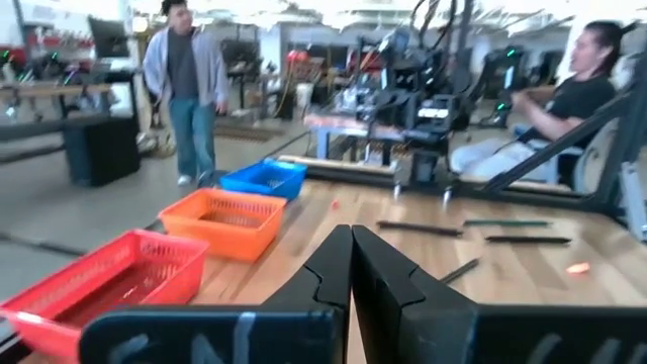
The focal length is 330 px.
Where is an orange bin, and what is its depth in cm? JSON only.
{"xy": [239, 213], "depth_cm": 53.7}
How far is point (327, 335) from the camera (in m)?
0.04
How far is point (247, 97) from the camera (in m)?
4.97
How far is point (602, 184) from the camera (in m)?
0.64
